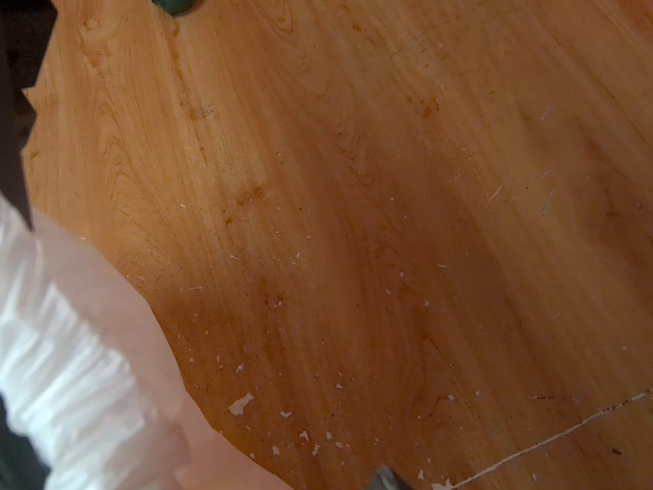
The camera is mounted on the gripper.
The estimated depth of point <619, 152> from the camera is 45.1 centimeters.
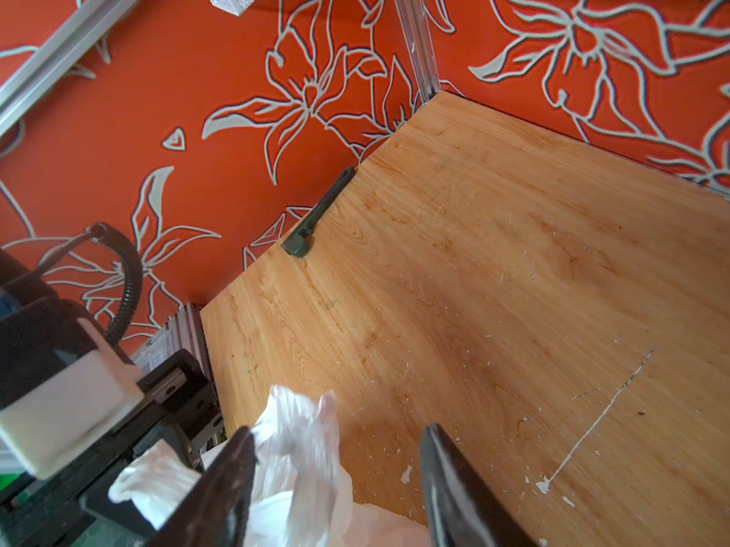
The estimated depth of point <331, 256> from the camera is 59.1 centimeters.
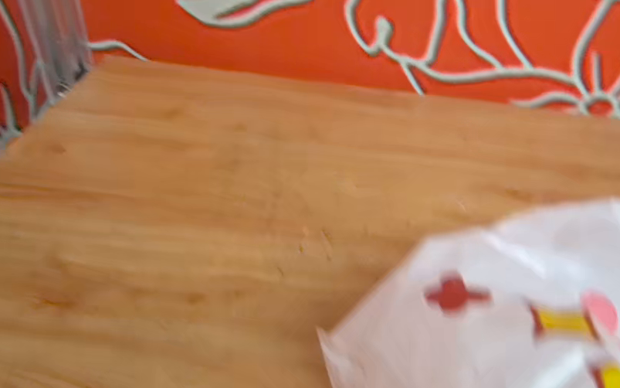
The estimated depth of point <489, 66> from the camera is 45.9 centimeters.
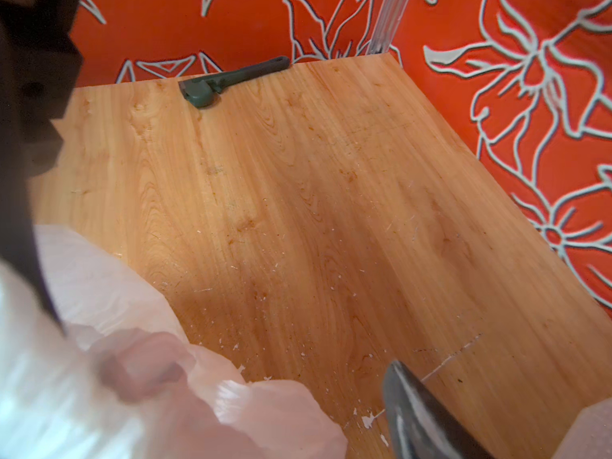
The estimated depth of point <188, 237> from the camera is 34.1 centimeters.
